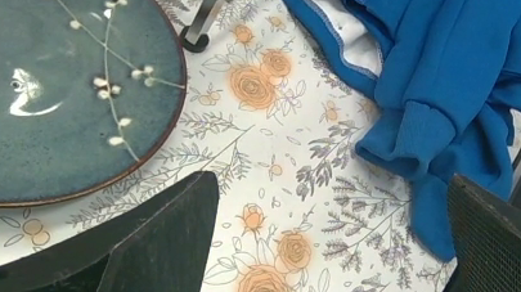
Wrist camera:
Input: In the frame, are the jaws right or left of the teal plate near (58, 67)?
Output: right
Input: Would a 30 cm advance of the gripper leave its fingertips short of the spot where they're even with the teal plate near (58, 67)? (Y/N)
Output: N
